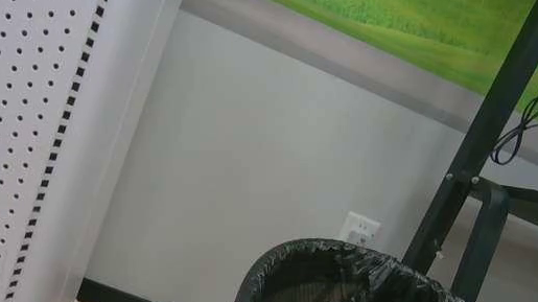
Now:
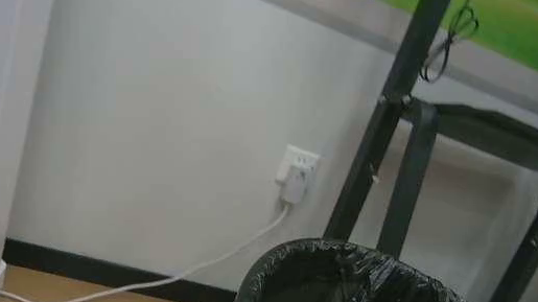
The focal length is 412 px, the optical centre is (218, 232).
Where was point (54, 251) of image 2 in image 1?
[118, 292]
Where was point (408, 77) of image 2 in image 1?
[478, 157]
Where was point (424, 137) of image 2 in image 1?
[494, 217]
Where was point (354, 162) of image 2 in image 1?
[418, 235]
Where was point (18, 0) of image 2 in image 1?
[133, 83]
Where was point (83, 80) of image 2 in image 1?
[164, 139]
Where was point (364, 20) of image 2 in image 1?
[434, 99]
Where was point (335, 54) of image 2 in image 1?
[404, 130]
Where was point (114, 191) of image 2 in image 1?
[180, 241]
